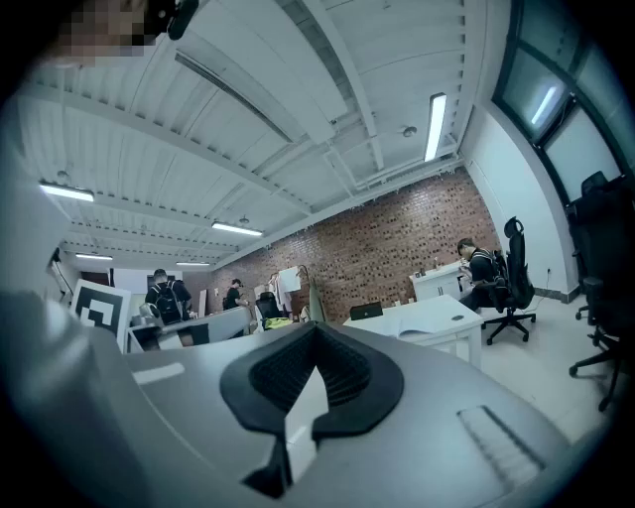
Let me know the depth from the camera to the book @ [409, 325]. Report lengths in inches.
around 25 in
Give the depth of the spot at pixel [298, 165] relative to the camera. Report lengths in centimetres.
around 214 cm
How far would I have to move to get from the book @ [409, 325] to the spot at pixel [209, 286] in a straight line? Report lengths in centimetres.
around 757 cm
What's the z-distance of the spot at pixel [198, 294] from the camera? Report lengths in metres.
around 6.40 m
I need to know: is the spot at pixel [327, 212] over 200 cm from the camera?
yes
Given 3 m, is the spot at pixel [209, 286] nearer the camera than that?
no
